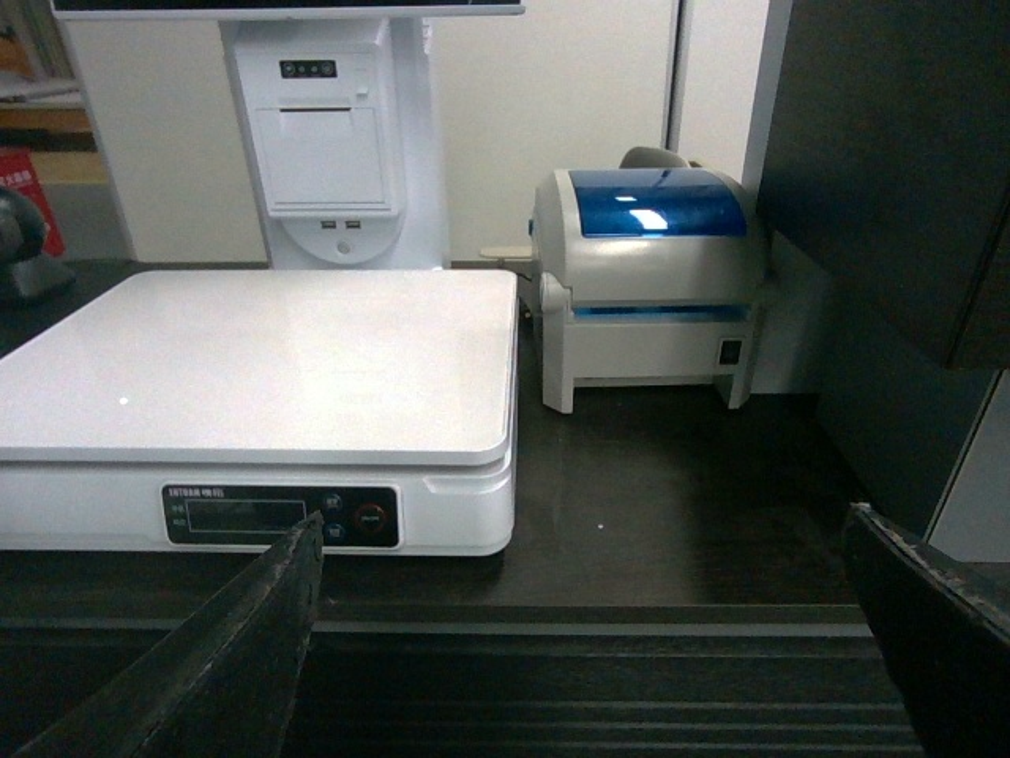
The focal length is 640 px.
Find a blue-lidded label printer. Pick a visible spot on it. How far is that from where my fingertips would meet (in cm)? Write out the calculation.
Where the fingertips would meet: at (572, 537), depth ≈ 10.1 cm
Blue-lidded label printer: at (655, 285), depth ≈ 47.9 cm
Ahead = object depth - fingertip depth = 47.9 - 10.1 = 37.8 cm
Right of the fingertips ≈ 9.6 cm
Down from the fingertips ≈ -10.4 cm
Straight-line distance = √(ahead² + right² + down²) = √(37.8² + 9.6² + (-10.4)²) = 40.4 cm
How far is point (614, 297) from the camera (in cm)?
48.3
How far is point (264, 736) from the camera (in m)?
0.081
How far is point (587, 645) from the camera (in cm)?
37.2
